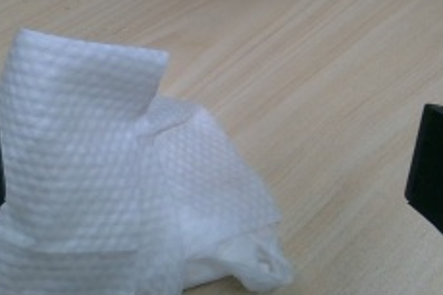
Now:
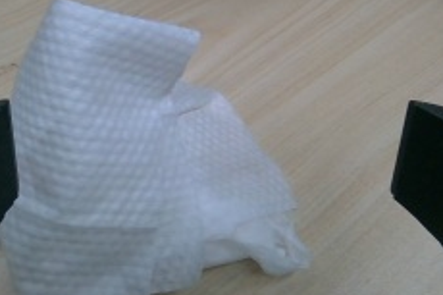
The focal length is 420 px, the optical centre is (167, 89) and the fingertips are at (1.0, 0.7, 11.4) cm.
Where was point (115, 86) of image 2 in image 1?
[86, 112]
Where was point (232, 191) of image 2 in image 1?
[213, 208]
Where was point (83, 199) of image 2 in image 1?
[59, 226]
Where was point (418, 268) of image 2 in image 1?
[405, 277]
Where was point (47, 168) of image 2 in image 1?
[21, 197]
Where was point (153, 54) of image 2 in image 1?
[122, 78]
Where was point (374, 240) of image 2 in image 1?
[360, 250]
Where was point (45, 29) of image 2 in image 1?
[11, 61]
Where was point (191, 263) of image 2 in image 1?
[172, 283]
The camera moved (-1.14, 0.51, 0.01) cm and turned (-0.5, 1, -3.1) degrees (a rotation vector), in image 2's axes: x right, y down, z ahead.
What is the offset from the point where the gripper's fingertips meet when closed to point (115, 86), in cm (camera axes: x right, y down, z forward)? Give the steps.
Same point in image 1: (86, 112)
Lens distortion: small
With the camera's turn undone = (86, 112) rotated by (0.5, -1, 3.1) degrees = (77, 104)
Parallax in x = 77 − 115 = -38 px
Pixels from centre = 77 − 167 = -90 px
Depth = (focal length × move right − pixels from centre × move ahead) / parallax = (420 × (-1.14) − (-90) × 0.01) / (-38) = (-478.8 − (-0.9)) / (-38) = -477.9 / (-38) = 12.6 cm
Right of the camera = (x − centre x) × depth / focal length = (115 − 167) × 12.6 / 420 = -1.6 cm
Down from the camera = (y − centre y) × depth / focal length = (86 − 89) × 12.6 / 420 = -0.1 cm
From the fingertips = (right, down, depth) − fingertips = (-1.6, -0.1, 12.6) − (1.0, 0.7, 11.4) = (-2.6, -0.8, 1.2) cm
Between the fingers? maybe
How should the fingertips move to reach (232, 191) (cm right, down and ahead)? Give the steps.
Same point in image 1: (213, 208)
Lens distortion: small
With the camera's turn undone = (213, 208) rotated by (0.5, -1, 3.1) degrees = (199, 206)
Parallax in x = 199 − 232 = -33 px
Pixels from centre = 199 − 167 = 32 px
Depth = (focal length × move right − pixels from centre × move ahead) / parallax = (420 × (-1.14) − 32 × 0.01) / (-33) = (-478.8 − 0.32) / (-33) = -479.12 / (-33) = 14.5 cm
Right of the camera = (x − centre x) × depth / focal length = (232 − 167) × 14.5 / 420 = 2.2 cm
Down from the camera = (y − centre y) × depth / focal length = (191 − 89) × 14.5 / 420 = 3.5 cm
From the fingertips = (right, down, depth) − fingertips = (2.2, 3.5, 14.5) − (1.0, 0.7, 11.4) = (1.2, 2.8, 3.1) cm
Between the fingers? no
